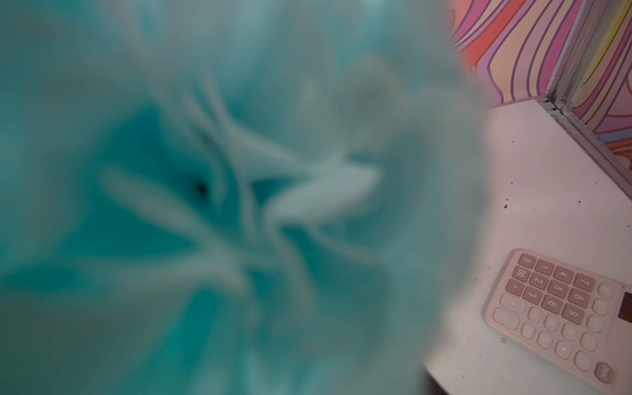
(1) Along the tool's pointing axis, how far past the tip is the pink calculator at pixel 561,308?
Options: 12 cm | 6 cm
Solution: 12 cm
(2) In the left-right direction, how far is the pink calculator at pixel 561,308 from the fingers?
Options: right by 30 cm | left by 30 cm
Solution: right by 30 cm
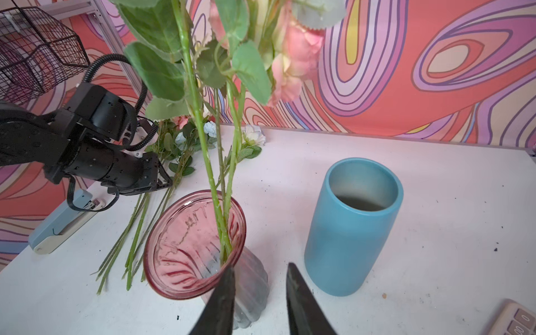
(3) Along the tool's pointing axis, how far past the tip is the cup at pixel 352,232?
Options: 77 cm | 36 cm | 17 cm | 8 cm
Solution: 8 cm
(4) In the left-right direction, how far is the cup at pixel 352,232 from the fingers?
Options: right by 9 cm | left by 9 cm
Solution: right by 9 cm
